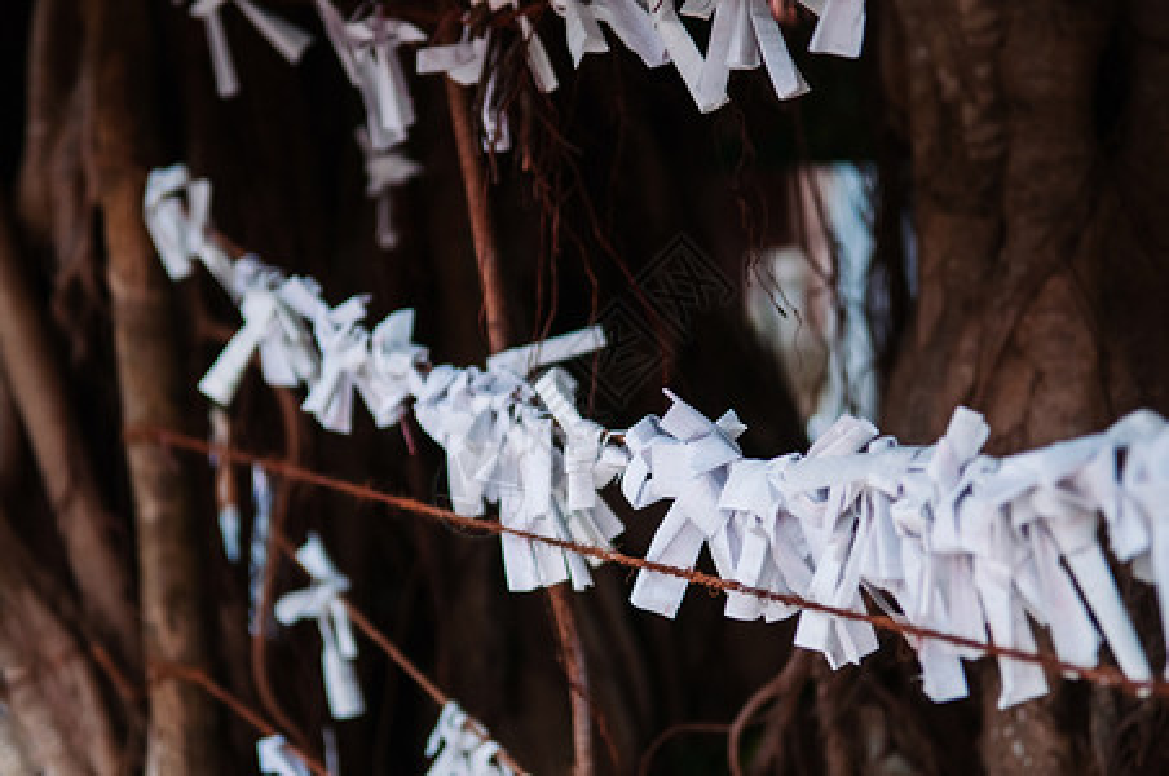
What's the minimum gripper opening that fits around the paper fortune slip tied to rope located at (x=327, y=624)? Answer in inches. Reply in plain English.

The breadth of the paper fortune slip tied to rope located at (x=327, y=624) is about 1.4 in.

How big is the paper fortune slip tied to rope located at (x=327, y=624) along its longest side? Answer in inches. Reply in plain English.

In the real world, the longest dimension of the paper fortune slip tied to rope located at (x=327, y=624) is about 4.1 in.

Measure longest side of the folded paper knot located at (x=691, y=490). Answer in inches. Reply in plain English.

The real-world length of the folded paper knot located at (x=691, y=490) comes to approximately 3.2 in.

